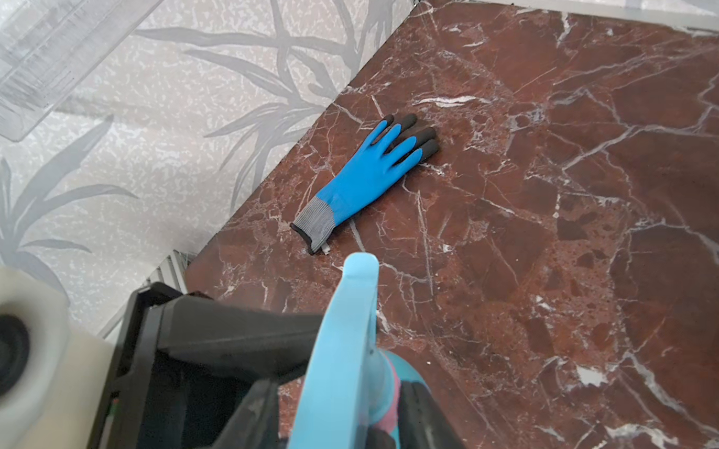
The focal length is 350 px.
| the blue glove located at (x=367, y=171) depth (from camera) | 52 cm |
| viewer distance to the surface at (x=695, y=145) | 37 cm |
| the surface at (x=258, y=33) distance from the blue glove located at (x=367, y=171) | 32 cm |
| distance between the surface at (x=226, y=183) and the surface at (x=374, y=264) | 65 cm |
